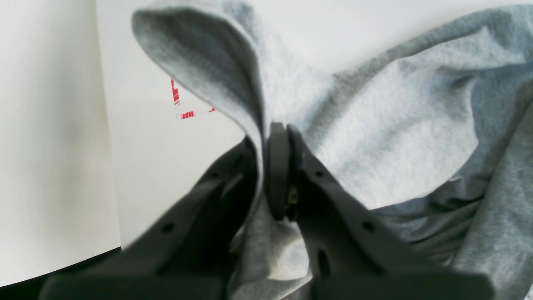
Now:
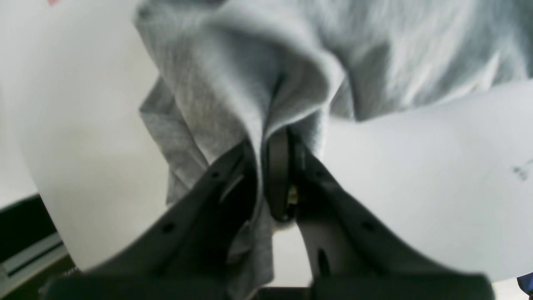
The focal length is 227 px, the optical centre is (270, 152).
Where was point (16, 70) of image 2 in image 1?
[130, 157]
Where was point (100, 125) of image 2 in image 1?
hidden
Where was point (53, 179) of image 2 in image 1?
hidden
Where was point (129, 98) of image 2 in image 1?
hidden
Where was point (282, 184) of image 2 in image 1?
on the gripper
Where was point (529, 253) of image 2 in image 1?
out of view
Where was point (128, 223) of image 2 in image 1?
out of view
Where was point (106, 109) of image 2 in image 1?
hidden
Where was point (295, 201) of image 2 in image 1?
on the gripper
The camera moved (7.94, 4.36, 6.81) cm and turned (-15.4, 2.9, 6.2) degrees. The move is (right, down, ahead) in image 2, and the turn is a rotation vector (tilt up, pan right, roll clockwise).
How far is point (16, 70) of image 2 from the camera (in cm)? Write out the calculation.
Same point in image 1: (130, 157)
Lens distortion: too large to triangulate
Depth ≈ 29.1 cm
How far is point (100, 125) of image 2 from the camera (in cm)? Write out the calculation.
Same point in image 1: hidden, so can't triangulate
Depth ≈ 26.3 cm
